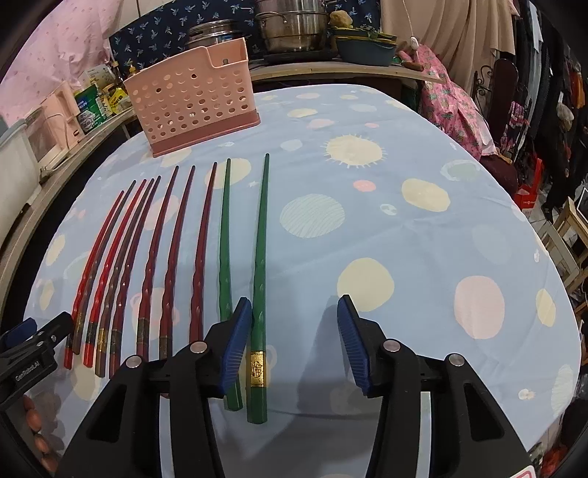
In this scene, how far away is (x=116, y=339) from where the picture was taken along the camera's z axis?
0.119 m

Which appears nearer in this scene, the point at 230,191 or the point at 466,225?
the point at 466,225

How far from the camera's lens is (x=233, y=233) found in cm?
17.2

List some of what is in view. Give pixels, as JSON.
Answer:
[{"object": "chair", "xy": [561, 250]}]

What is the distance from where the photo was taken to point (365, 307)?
12.5 cm

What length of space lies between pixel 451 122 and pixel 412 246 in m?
0.885

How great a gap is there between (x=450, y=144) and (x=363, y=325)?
0.288 metres

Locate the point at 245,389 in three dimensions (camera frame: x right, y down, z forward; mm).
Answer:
(-27, 76, 102)

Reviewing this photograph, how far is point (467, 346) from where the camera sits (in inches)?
3.82

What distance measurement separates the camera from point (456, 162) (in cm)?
20.5

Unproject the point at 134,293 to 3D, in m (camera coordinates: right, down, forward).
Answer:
(-0.129, 0.037, 0.147)

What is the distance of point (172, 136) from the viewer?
11.16 inches

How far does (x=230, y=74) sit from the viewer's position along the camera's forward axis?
0.237m

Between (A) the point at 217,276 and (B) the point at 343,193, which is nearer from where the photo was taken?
(A) the point at 217,276

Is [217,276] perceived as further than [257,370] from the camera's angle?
Yes

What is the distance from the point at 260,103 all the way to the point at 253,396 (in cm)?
46.5

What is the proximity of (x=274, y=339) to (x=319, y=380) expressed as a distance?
0.111 ft

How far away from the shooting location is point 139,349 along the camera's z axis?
116 mm
